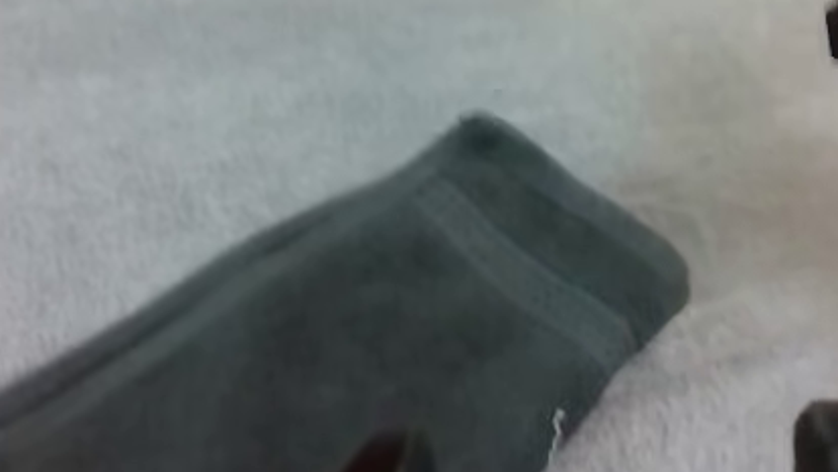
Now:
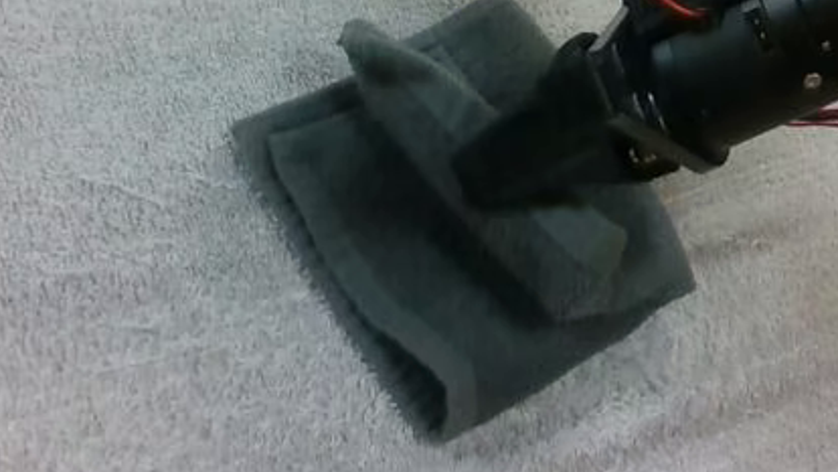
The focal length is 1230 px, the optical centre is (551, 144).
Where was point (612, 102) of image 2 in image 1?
moved
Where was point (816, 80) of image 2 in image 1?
moved
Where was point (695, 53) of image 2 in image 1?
moved
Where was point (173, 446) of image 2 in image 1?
out of view
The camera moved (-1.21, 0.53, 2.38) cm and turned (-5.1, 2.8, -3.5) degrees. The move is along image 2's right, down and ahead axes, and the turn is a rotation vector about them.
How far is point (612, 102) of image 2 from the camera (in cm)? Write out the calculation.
Same point in image 1: it moved, so can't triangulate
Depth by eye ≈ 33.7 cm
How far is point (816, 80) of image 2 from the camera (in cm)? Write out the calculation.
Same point in image 1: it moved, so can't triangulate
Depth by eye ≈ 32.3 cm
